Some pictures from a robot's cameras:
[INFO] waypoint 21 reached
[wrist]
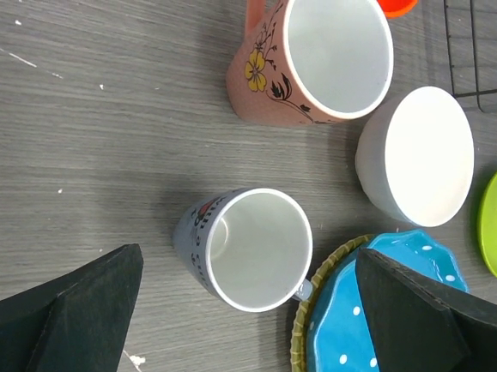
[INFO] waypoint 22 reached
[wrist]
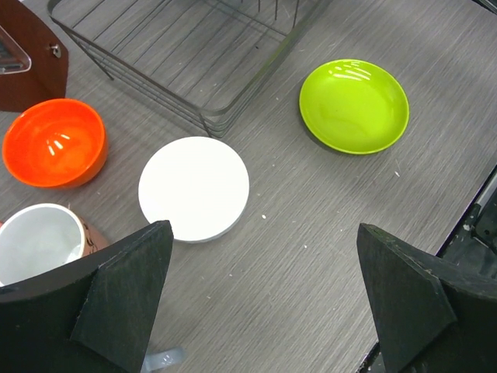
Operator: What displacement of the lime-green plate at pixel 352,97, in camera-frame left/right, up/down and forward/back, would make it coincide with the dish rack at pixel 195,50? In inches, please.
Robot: left by 9.1 inches / up by 3.0 inches / forward by 0.8 inches
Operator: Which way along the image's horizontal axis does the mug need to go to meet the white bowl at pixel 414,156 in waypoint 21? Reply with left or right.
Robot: right
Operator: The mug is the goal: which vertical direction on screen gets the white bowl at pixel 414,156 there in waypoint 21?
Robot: down
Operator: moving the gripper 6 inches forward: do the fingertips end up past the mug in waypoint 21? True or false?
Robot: true
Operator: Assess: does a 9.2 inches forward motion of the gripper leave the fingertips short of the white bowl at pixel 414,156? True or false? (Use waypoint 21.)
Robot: false
